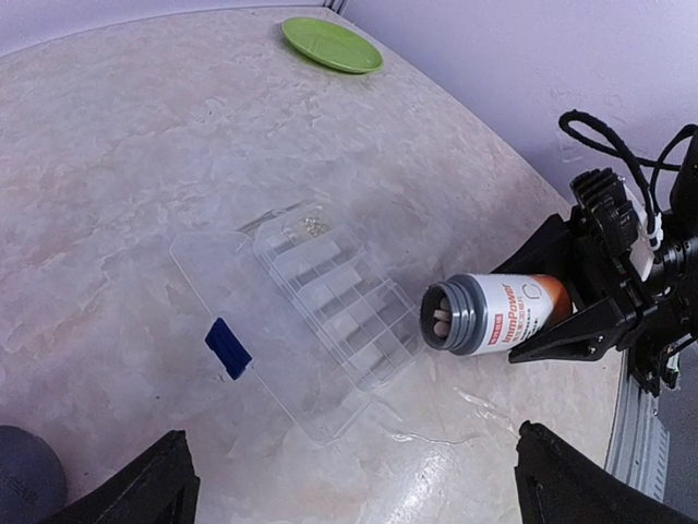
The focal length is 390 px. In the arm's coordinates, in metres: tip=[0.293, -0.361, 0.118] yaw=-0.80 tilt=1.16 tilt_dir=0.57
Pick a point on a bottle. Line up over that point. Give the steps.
Bottle: at (471, 313)
Where the gripper would land: (268, 483)
Gap right in the image: about 0.097 m
Gap up in the image: about 0.090 m
Image right, in the arm's axes = (cos(yaw), sin(yaw)) = (cos(-0.80), sin(-0.80)) = (0.697, -0.717)
Image up, in the arm's axes = (-sin(yaw), cos(yaw)) = (0.717, 0.697)
Move = gap right * image right + gap up * image up = 0.097 * (0.697, -0.717) + 0.090 * (0.717, 0.697) = (0.132, -0.007) m
Target = tip + move = (0.293, -0.361) + (0.132, -0.007) = (0.425, -0.368) m
Length of the move = sqrt(0.132^2 + (-0.007)^2) = 0.132 m
Already lined up (within 0.02 m)? 0.132 >= 0.02, so no
